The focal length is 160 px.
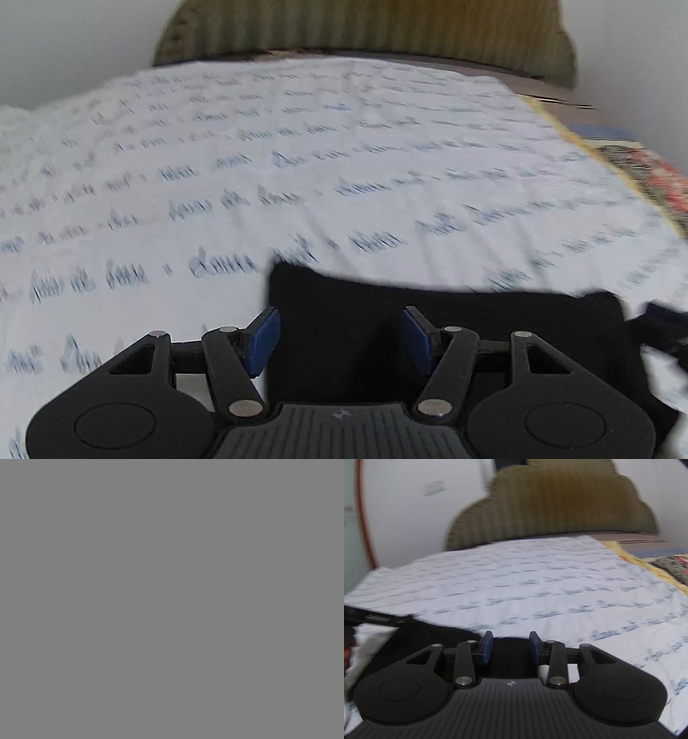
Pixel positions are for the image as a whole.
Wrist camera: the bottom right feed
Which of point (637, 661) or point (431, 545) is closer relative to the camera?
point (637, 661)

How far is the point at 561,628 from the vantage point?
0.808 feet

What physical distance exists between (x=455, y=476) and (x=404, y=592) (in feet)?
3.195

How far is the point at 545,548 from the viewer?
2.219 feet

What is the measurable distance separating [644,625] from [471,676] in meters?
0.279

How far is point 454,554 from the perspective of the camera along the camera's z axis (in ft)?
2.580

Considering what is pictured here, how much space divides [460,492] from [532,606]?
1.116 m

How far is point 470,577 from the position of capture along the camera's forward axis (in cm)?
51.7

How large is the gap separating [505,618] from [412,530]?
4.167ft

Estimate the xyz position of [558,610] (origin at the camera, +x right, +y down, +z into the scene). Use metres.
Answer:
(0.082, 0.022, 0.293)

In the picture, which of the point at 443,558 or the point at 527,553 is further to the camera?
the point at 443,558

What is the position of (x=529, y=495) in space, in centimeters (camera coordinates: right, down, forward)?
(11.0, -74.6, 99.4)

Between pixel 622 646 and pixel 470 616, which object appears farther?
pixel 470 616

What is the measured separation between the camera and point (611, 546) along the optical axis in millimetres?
669

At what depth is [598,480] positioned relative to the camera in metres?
0.927

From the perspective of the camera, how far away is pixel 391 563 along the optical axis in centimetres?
117.7

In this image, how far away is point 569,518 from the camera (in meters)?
1.101
